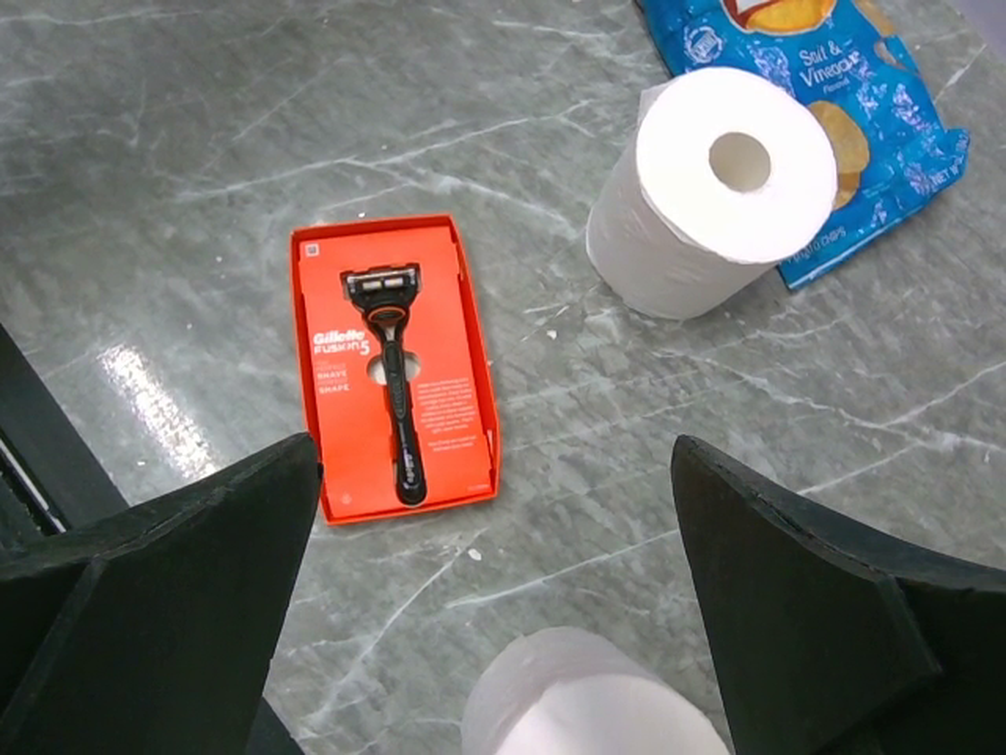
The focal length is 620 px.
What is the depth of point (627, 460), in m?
0.383
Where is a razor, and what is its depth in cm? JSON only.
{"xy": [401, 392], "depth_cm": 35.3}
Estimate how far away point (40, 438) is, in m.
0.339
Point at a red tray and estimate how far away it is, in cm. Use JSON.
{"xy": [334, 423], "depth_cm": 35.0}
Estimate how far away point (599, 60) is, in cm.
44.0
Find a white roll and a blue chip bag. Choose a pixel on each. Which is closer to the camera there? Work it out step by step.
White roll: pixel (717, 189), depth ≈ 31.4 cm
Blue chip bag: pixel (849, 95), depth ≈ 42.9 cm
Comparison: 31.4 < 42.9
Answer: white roll
